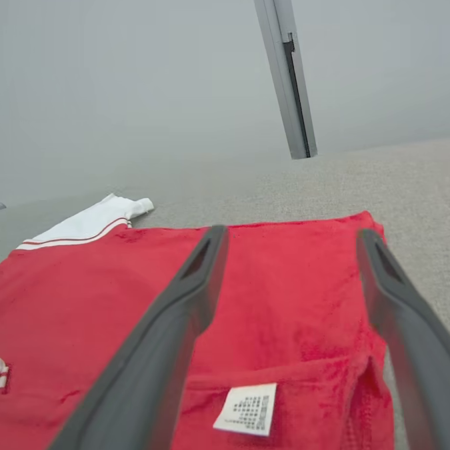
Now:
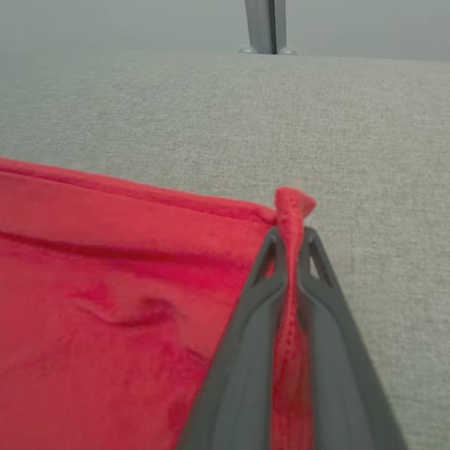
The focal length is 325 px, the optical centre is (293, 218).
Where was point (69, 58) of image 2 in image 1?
[191, 178]
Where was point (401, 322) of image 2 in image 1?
[410, 257]
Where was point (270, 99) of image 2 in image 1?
[320, 178]
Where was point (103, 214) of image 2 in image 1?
[250, 236]
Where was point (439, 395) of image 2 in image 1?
[434, 280]
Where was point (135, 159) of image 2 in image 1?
[254, 216]
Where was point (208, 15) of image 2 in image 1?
[260, 143]
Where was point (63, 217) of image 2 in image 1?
[230, 240]
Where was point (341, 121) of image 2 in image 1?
[364, 181]
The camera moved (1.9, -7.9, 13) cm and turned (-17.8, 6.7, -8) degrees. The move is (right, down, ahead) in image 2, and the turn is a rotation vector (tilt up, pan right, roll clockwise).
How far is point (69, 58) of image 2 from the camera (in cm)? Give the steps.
In image 1: (191, 178)
Lens distortion: too large to triangulate
Estimated depth ≈ 29.1 cm
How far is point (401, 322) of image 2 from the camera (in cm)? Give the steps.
In image 1: (410, 257)
Lens distortion: small
With the camera's turn undone = (410, 257) rotated by (17.8, -6.7, 8) degrees = (370, 169)
Shift in y = 169 - 322 = -153 px
Pixels from centre = 169 - 218 = -49 px
Depth = (focal length × move down - pixels from centre × move ahead) / shift = (325 × (-7.9) - (-49) × 13) / (-153) = (-2567.5 - (-637)) / (-153) = -1930.5 / (-153) = 12.6 cm
